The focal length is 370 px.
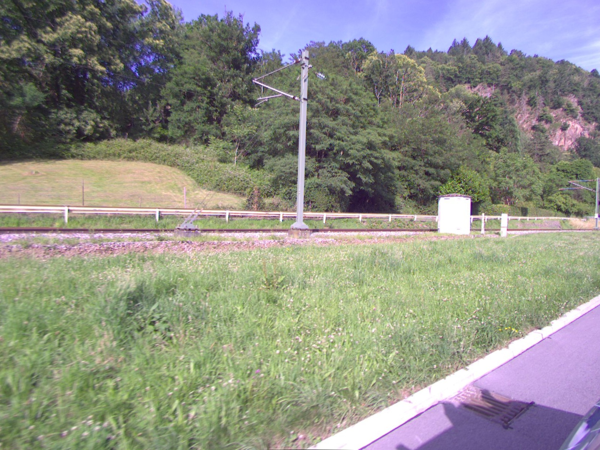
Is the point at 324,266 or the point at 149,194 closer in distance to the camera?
the point at 324,266

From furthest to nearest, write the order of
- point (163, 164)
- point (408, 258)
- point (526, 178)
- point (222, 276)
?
1. point (526, 178)
2. point (163, 164)
3. point (408, 258)
4. point (222, 276)

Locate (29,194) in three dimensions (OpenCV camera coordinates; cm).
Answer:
(-1743, -188, 2434)

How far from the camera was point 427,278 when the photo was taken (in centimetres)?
761

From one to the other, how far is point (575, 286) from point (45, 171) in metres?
36.3

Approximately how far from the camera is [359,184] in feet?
114

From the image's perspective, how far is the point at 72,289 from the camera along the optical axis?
5.07 metres

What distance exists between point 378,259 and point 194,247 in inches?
224

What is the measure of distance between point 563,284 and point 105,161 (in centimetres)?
4173

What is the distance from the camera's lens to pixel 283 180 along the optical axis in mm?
34496

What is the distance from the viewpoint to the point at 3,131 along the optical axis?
40.0 meters

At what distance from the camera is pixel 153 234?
13.0 meters

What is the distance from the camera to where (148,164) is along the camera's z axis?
3976cm

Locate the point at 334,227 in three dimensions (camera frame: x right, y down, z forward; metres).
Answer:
(2.15, 0.17, 23.10)

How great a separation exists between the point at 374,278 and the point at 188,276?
3533 mm

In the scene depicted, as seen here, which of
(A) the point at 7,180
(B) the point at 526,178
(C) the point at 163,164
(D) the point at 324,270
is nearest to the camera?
(D) the point at 324,270

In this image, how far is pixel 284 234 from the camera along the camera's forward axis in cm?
1487

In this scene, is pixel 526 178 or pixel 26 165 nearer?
pixel 26 165

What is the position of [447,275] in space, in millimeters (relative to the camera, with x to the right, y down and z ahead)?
(3242, 1055, 8124)

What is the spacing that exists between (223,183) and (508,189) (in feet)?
168

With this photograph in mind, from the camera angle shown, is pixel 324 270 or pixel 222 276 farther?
pixel 324 270

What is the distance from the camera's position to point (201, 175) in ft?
115

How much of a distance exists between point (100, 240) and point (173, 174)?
2821 cm
